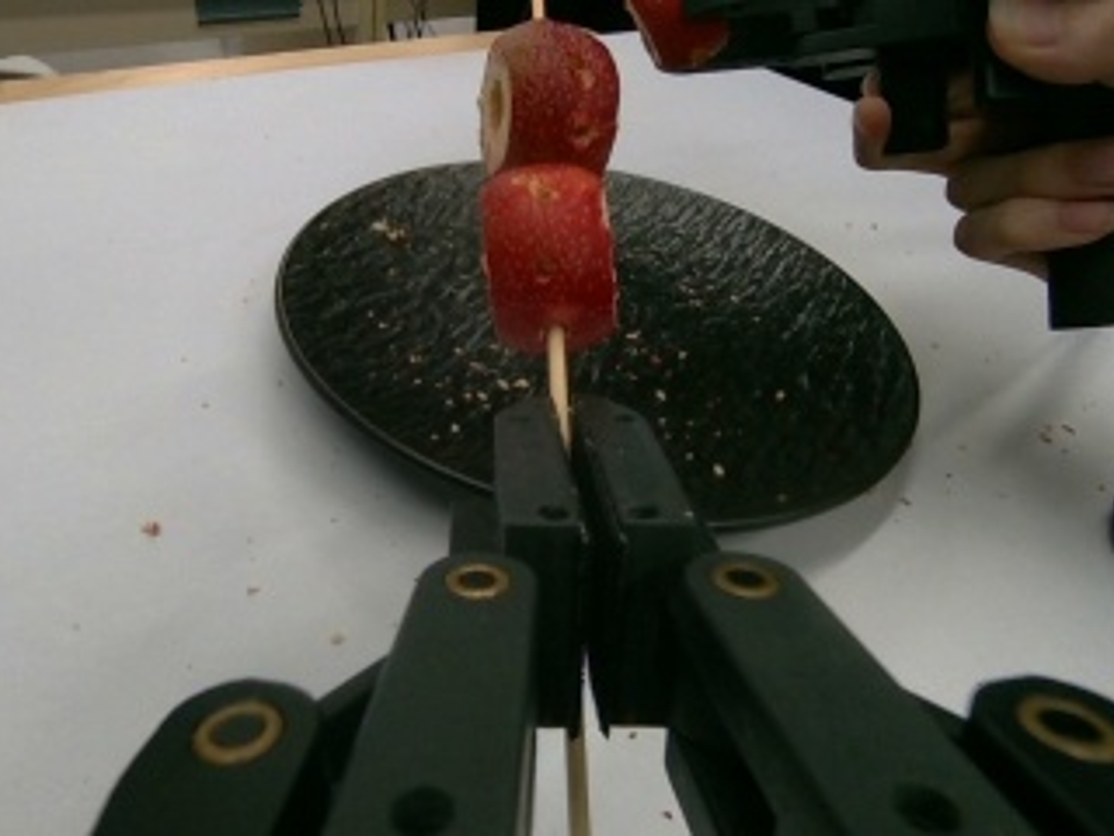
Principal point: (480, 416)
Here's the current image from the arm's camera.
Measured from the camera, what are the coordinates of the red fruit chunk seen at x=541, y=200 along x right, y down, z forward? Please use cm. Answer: (0.8, -3.0, 10.3)
